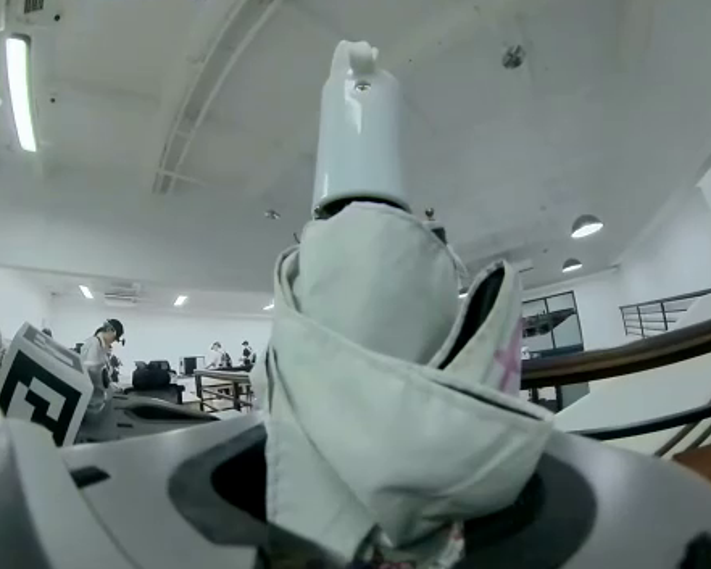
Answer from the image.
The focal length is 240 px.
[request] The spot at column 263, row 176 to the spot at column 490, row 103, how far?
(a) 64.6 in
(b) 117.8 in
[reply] b
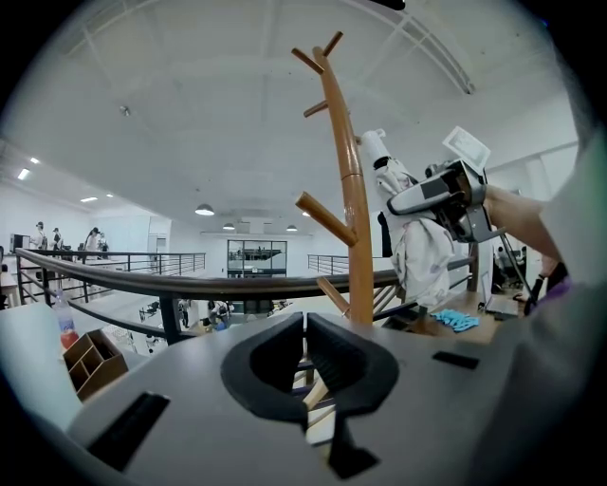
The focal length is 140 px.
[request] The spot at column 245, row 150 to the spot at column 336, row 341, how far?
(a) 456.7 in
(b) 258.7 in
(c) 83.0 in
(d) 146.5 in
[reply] d
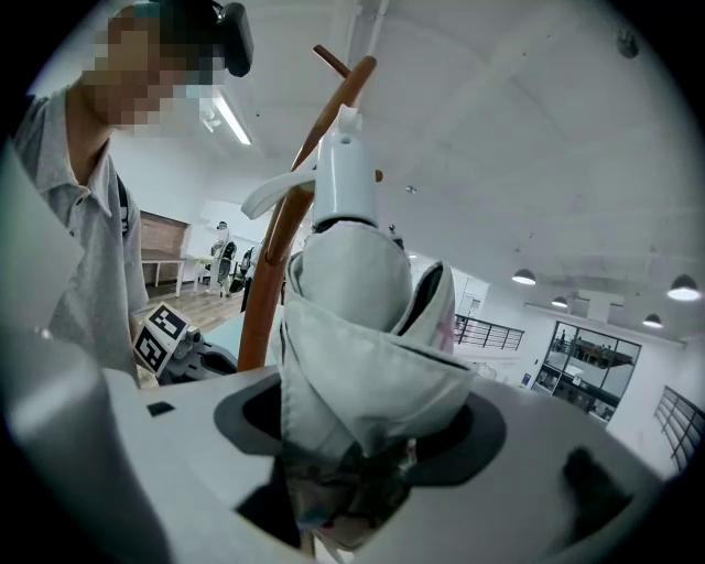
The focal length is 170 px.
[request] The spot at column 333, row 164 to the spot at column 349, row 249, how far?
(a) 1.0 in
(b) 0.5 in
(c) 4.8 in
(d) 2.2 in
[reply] d
